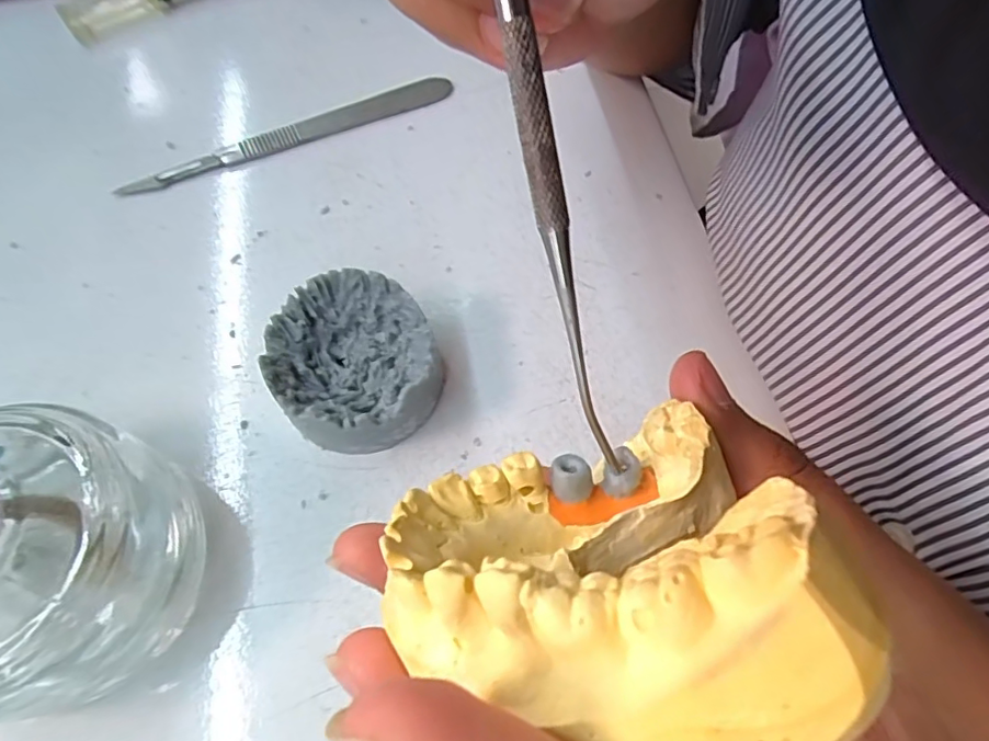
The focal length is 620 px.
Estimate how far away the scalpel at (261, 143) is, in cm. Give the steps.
Edges: (116, 194), (452, 83)
Real size ~ 14.6 cm
Size in the image = sqrt((452 - 116)**2 + (194 - 83)**2) = 354 px
Distance = focal length * real size / size in the image = 620 * 14.6 / 354 = 25.6 cm
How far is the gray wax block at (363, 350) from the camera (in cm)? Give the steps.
Edges: (351, 268), (351, 454)
Real size ~ 5.9 cm
Size in the image = 454 - 268 = 186 px
Distance = focal length * real size / size in the image = 620 * 5.9 / 186 = 19.7 cm
